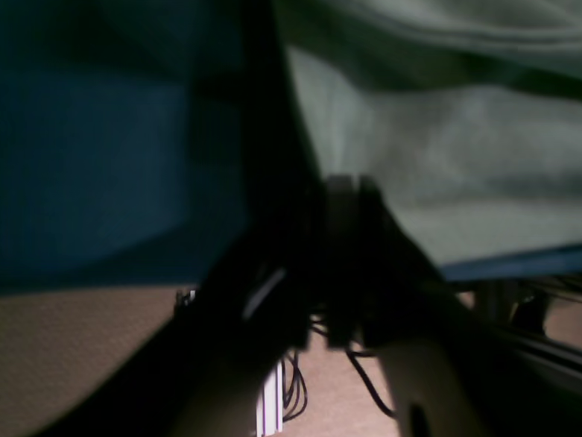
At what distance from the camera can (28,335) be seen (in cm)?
73.0

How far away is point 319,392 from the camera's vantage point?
940 millimetres

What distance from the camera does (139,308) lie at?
785 millimetres

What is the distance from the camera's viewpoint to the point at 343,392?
3.151 ft

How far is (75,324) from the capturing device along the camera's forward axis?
2.467 ft

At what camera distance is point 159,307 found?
2.608 ft

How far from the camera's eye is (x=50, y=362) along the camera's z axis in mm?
742

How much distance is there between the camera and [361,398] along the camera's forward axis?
38.42 inches

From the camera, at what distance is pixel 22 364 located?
72.8cm
